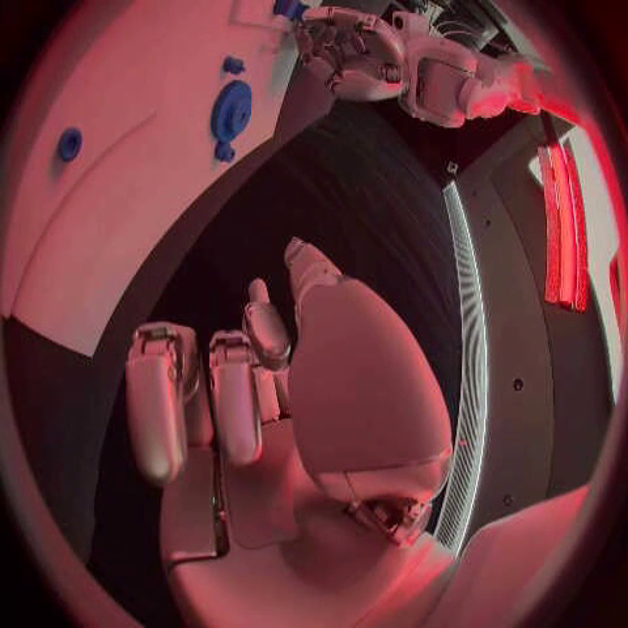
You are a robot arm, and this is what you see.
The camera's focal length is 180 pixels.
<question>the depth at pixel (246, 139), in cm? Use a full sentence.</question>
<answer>Looking through the camera, pixel (246, 139) is about 20.4 centimeters away.</answer>
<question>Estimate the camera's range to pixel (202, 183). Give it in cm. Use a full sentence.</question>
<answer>In camera coordinates, pixel (202, 183) has a depth of 17.6 centimeters.</answer>
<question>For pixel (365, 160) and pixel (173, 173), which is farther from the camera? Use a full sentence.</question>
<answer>Comparing how far pixel (365, 160) and pixel (173, 173) are from the camera, the farther is pixel (365, 160).</answer>
